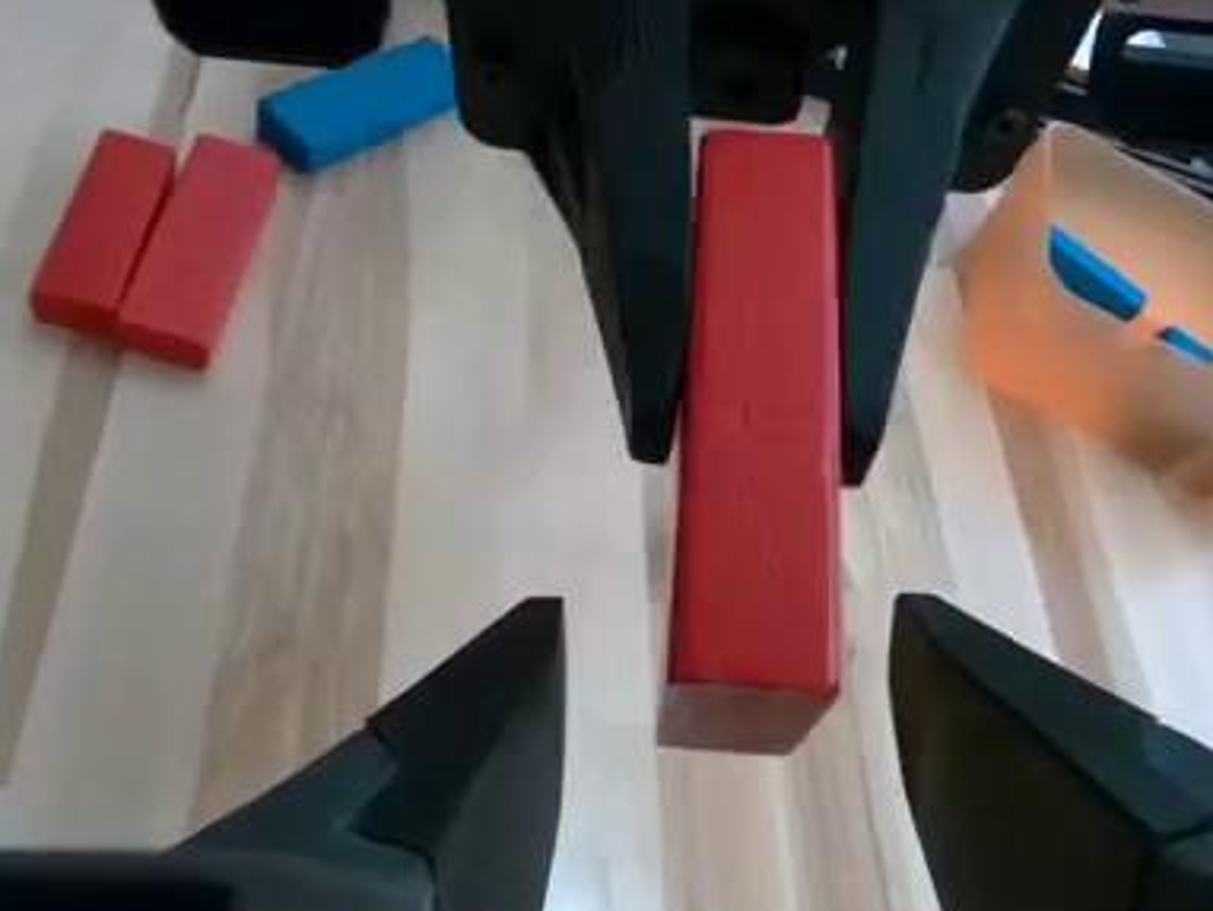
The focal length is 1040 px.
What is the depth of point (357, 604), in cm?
31.4
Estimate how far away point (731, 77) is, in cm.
16.7
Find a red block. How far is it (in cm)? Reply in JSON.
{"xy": [750, 684], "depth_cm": 8.6}
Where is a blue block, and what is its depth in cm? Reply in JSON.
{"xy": [363, 103], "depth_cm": 40.6}
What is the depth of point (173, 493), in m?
0.310
